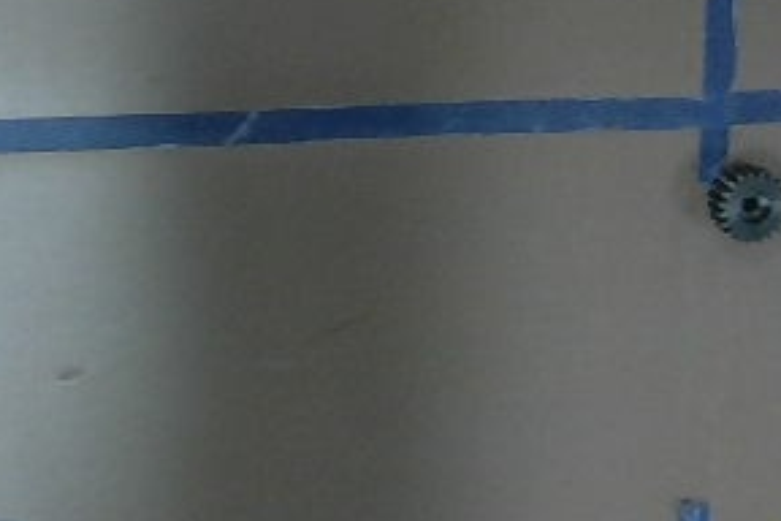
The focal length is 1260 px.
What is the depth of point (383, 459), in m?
0.37
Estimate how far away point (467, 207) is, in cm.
35.9
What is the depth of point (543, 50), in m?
0.35
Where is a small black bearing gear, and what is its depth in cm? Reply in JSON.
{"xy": [744, 196], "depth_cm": 36.1}
